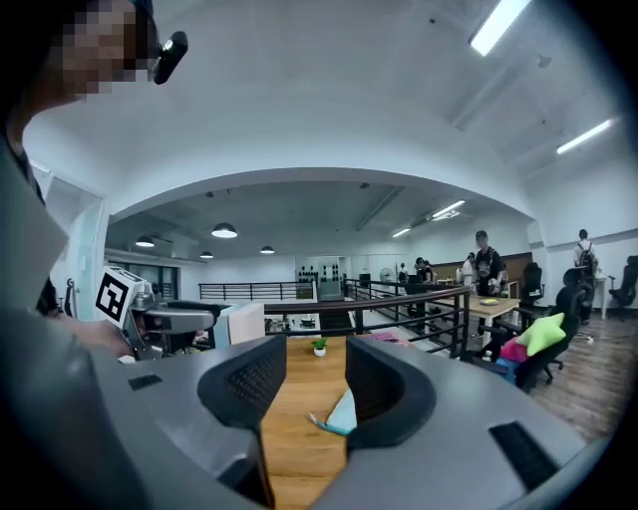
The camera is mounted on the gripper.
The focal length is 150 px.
Which is the more faraway one, the spot at pixel (247, 196) or the spot at pixel (444, 238)?
Answer:
The spot at pixel (444, 238)
How far does the spot at pixel (247, 196) sit from the spot at pixel (312, 234)? Roughly is fine. Don't use digits.
Answer:
Nine feet
Depth to the spot at pixel (298, 159), please. Roughly is fine. Don't use digits.
Answer:
Four feet
Work out how far the spot at pixel (217, 277) is from the spot at pixel (453, 308). Roughly is fine. Don't use digits.
Answer:
Twenty-four feet
Need depth of the spot at pixel (453, 308) from the camera. Roughly is fine. Don't use digits.
Answer:
Five feet
Please report the distance between the lens and the spot at pixel (219, 281). Roughly is fine. Don't use digits.
Answer:
Nineteen feet
What's the camera's distance to the spot at pixel (312, 234)? Roughly is fine. Don't use digits.
Answer:
Nineteen feet
what is distance of the spot at pixel (217, 277) to the camera
Roughly is fine. Don't use digits.
Answer:
Nineteen feet
